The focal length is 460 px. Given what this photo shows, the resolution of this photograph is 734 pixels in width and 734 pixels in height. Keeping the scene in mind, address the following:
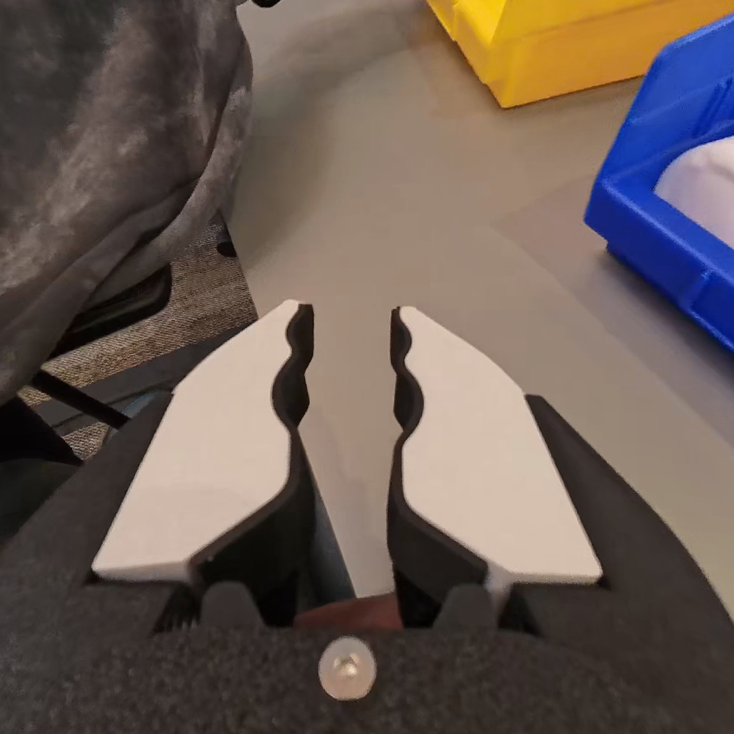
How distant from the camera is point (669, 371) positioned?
0.222m

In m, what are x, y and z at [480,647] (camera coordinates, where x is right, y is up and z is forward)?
(0.012, -0.031, 0.053)

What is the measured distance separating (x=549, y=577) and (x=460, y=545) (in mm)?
12

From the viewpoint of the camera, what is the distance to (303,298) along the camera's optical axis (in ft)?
0.864

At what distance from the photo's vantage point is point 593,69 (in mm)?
312

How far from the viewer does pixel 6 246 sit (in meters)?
0.207

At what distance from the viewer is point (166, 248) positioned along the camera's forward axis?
0.251 metres

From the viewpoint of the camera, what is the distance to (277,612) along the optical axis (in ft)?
0.642

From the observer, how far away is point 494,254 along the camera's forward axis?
264 millimetres

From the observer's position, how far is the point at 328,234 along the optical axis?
28.4 centimetres

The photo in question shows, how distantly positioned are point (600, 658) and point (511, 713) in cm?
1.5

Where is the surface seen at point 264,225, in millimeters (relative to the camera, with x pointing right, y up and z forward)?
(-67, 93, 294)

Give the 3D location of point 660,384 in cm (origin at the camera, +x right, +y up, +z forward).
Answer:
(13.5, -0.7, 21.9)

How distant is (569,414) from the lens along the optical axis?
217 millimetres

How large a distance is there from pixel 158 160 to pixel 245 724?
0.259 metres
